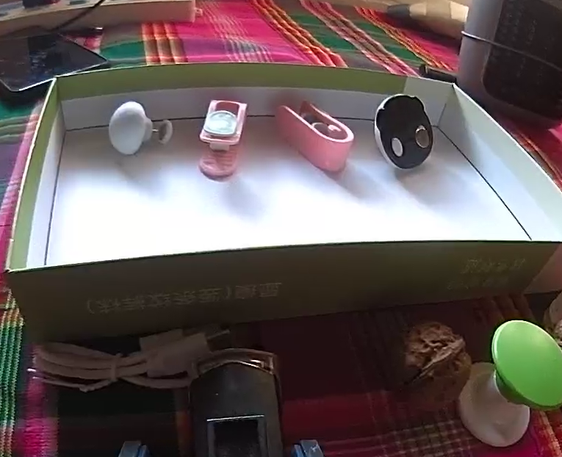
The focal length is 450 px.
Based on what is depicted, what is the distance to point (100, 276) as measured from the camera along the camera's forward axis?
0.385 ft

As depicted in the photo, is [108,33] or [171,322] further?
[108,33]

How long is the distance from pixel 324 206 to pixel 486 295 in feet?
0.269

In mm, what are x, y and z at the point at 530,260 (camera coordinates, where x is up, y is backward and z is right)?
(-7, -168, 103)

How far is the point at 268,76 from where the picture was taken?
0.246 meters

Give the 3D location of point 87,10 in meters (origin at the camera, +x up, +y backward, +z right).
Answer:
(0.219, -0.370, -0.170)

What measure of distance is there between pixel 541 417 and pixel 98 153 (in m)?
0.232

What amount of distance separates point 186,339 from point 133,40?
1.013 feet

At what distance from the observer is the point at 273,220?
194mm

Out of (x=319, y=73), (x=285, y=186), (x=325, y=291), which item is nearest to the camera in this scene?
(x=325, y=291)

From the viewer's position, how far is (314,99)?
0.861 ft

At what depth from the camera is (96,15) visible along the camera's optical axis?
37.8 cm

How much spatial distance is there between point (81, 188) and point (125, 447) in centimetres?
12.9

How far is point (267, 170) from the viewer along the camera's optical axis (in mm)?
222

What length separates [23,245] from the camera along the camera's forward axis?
0.128 meters

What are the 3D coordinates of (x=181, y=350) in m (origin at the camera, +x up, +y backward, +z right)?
(-0.036, -0.129, -0.029)

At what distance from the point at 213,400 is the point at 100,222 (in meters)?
0.100

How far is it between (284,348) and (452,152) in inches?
7.50

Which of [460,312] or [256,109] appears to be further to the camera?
[256,109]

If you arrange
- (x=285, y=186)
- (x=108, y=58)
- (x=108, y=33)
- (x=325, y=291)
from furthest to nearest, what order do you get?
(x=108, y=33), (x=108, y=58), (x=285, y=186), (x=325, y=291)

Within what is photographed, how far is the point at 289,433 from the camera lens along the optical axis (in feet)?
0.412

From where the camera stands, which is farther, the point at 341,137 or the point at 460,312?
the point at 341,137

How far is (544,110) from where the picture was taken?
34.2cm
